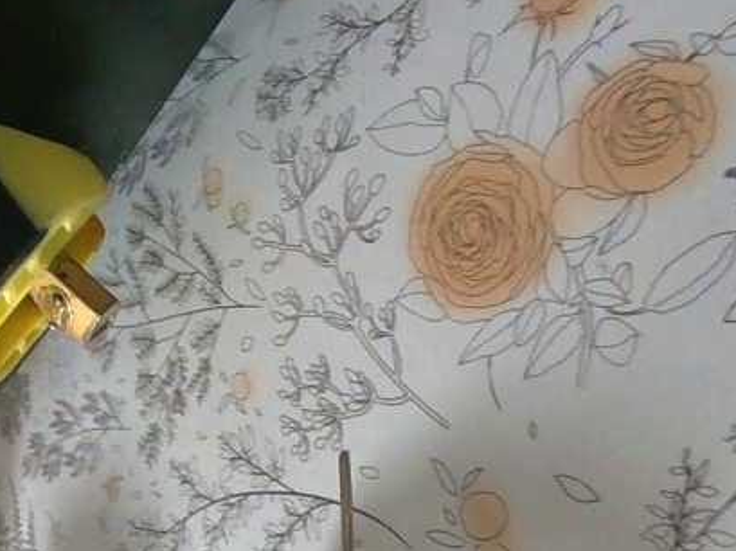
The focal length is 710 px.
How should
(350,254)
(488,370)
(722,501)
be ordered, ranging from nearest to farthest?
(722,501) → (488,370) → (350,254)

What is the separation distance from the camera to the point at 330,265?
19.7 cm

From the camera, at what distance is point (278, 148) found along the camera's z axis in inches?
8.49

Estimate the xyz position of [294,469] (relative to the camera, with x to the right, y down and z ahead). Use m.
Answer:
(-0.022, 0.056, 0.201)

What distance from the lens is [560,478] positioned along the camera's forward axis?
0.476 feet

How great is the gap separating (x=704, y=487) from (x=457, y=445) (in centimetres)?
5.4

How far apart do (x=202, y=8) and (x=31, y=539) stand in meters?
0.264

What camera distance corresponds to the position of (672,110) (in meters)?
0.136

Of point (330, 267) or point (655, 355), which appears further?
point (330, 267)

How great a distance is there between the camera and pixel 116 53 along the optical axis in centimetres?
19.9

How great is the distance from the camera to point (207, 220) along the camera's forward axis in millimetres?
238

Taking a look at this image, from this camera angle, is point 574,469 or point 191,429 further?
point 191,429

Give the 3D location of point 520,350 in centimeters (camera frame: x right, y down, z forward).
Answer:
(3.3, 1.6, 15.4)

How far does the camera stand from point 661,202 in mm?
136

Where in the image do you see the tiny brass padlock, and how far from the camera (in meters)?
[85, 299], 0.188 meters

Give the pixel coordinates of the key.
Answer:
(344, 510)

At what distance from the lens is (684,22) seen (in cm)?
13.6

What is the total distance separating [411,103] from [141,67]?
0.278ft

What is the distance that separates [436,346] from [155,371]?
0.130m
